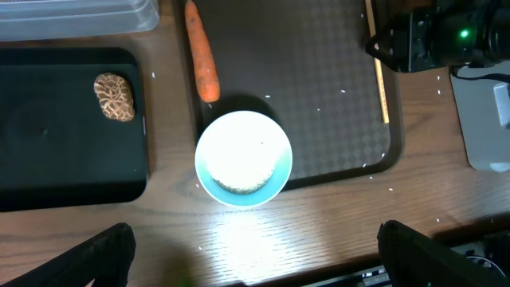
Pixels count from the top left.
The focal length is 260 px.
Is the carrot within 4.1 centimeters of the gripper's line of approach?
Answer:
no
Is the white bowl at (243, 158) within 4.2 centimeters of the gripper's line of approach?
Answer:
no
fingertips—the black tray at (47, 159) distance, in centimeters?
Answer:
36.1 centimeters
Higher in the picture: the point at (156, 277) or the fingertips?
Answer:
the fingertips
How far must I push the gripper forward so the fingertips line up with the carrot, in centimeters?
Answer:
27.5 centimeters
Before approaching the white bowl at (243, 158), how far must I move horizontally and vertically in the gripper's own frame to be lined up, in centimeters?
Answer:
left 1.8 centimeters, down 10.2 centimeters
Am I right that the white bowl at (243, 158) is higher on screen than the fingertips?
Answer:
yes
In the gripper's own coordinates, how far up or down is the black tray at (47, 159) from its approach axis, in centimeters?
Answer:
down 9.2 centimeters
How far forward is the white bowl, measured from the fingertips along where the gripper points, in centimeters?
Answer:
24.0 centimeters
